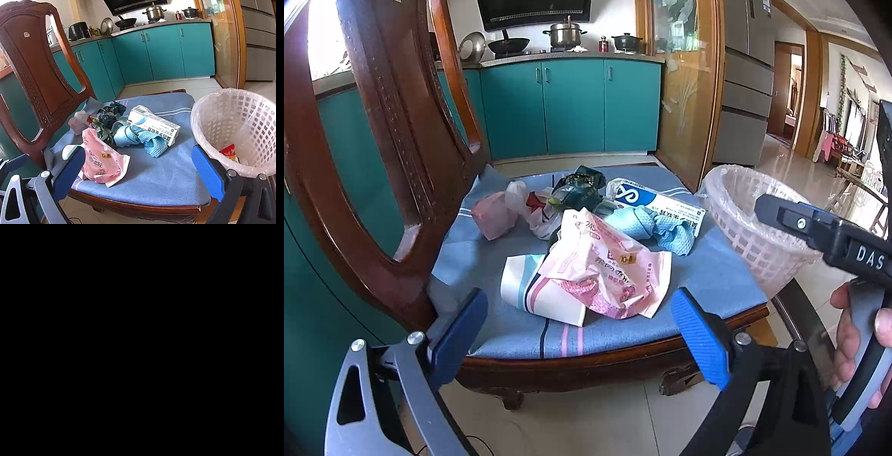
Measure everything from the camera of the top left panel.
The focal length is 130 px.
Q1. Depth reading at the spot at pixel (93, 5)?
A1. 1.50 meters

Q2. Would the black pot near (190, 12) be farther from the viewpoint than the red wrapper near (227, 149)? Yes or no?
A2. yes

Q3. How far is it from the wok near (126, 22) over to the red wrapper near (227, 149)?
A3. 1.77 meters

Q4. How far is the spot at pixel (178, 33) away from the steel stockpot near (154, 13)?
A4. 0.46 meters

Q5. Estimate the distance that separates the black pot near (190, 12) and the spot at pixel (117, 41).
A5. 1.13 meters

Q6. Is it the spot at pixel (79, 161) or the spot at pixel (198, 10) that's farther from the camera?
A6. the spot at pixel (198, 10)

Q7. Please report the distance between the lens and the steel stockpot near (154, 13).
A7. 1.32 meters

